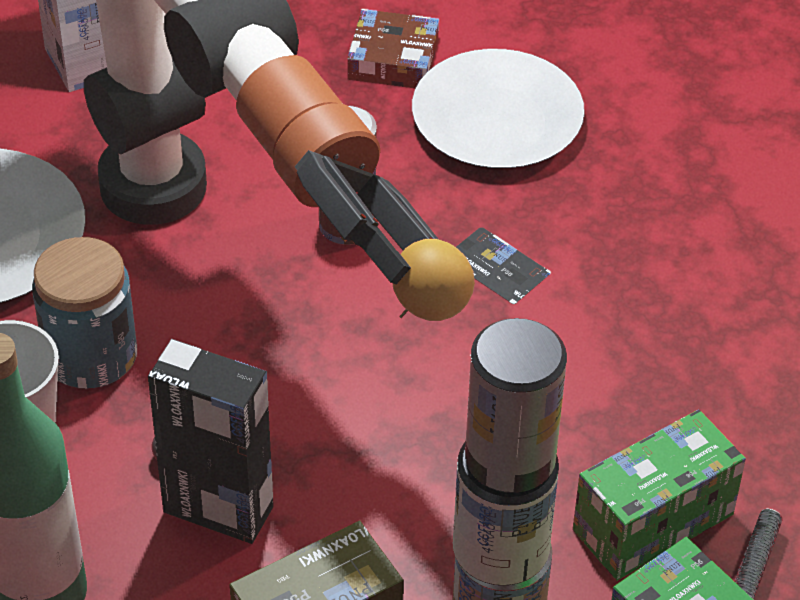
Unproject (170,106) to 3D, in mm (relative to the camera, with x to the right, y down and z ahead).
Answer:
(-206, -173, 1949)

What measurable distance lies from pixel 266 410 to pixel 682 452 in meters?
0.340

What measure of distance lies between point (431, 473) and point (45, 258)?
375 mm

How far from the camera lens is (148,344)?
193.5 cm

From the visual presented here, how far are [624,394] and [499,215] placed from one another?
23.9 centimetres

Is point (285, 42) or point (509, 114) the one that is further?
point (509, 114)

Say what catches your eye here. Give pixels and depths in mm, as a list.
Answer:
- plate (498,108): 2139 mm
- card (501,265): 2003 mm

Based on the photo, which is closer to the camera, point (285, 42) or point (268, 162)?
point (285, 42)

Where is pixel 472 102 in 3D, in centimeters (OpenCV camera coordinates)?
(7.1, -19.5, 214.4)

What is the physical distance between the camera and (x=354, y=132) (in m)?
1.676

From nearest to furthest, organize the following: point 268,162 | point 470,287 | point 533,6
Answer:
point 470,287, point 268,162, point 533,6

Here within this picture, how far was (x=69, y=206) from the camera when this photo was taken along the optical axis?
2025mm

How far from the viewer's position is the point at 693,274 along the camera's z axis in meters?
2.000

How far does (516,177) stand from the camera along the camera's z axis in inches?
81.93

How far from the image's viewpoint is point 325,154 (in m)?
1.672

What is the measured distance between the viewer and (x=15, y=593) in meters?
1.699

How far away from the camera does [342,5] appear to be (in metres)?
2.244

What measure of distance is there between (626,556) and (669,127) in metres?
0.538
